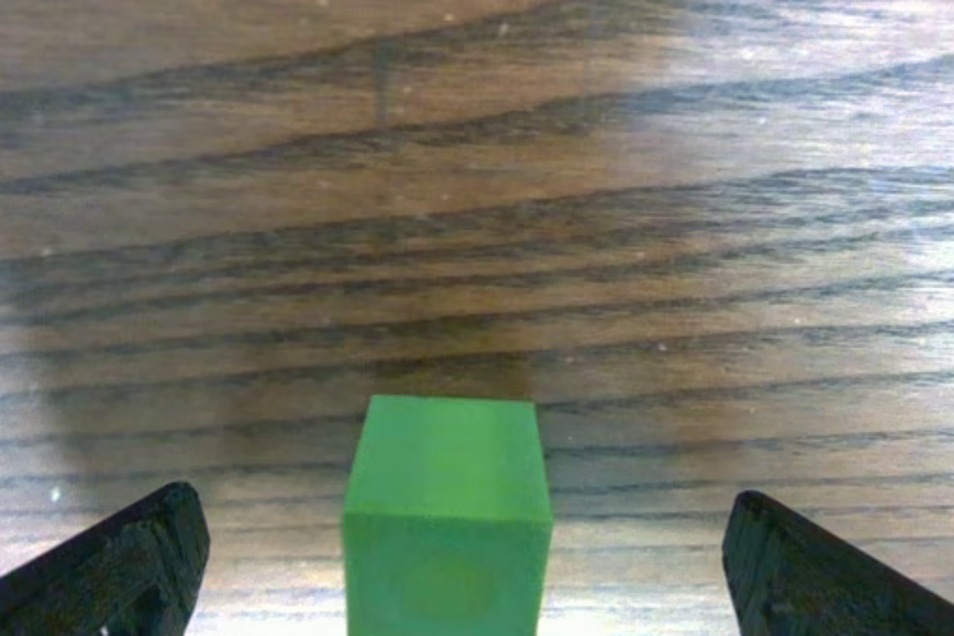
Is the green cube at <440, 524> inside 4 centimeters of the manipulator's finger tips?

Yep.

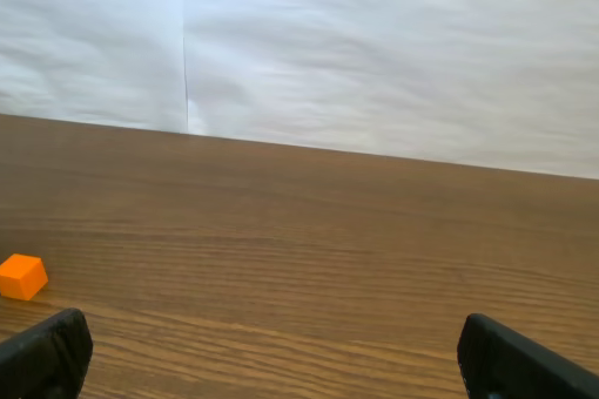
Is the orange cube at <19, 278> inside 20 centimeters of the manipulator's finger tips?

Nope.

